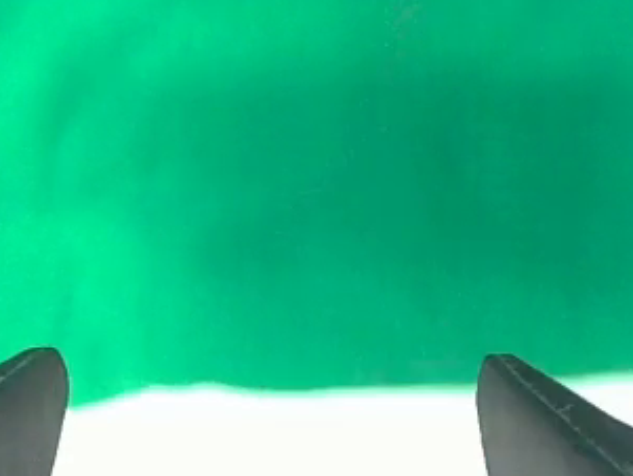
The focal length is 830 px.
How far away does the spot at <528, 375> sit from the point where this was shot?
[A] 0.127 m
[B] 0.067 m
A
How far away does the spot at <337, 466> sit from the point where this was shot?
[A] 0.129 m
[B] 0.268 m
B
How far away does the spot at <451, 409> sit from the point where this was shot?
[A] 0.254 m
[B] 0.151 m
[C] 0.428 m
A
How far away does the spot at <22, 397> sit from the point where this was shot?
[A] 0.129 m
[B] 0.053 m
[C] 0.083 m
A
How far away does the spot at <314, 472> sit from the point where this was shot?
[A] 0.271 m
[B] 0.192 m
A
